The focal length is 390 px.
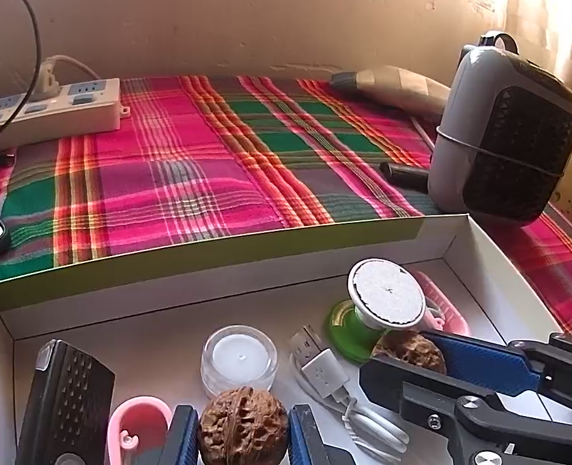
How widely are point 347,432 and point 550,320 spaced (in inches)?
4.70

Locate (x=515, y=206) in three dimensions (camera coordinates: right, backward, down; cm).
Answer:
(17.7, -26.3, -2.9)

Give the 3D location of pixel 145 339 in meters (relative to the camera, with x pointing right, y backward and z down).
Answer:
(-0.056, -0.144, 0.042)

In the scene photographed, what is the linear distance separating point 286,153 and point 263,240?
15.6 cm

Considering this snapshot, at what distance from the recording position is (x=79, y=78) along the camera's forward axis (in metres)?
0.353

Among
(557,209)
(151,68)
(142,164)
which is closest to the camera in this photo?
(142,164)

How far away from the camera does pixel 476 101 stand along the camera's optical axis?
220mm

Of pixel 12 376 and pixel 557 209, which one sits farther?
pixel 557 209

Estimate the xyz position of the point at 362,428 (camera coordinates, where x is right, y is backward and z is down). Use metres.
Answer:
(0.030, -0.127, 0.070)

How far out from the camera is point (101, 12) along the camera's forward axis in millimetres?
358

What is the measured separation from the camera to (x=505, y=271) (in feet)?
0.608

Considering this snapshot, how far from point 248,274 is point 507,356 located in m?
0.112

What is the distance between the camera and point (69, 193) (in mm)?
211

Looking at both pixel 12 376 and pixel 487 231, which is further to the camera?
pixel 487 231

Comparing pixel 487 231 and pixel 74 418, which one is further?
pixel 487 231

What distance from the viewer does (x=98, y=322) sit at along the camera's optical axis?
14.3cm

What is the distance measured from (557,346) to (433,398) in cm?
7.6

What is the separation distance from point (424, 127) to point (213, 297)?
0.363 m

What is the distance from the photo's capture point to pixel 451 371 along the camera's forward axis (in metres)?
0.145

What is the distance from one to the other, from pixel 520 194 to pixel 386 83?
22.6 centimetres

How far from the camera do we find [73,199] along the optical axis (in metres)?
0.207

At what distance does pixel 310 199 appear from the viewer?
0.248 meters

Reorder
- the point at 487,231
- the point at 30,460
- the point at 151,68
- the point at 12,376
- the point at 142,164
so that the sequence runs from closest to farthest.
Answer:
1. the point at 30,460
2. the point at 12,376
3. the point at 142,164
4. the point at 487,231
5. the point at 151,68
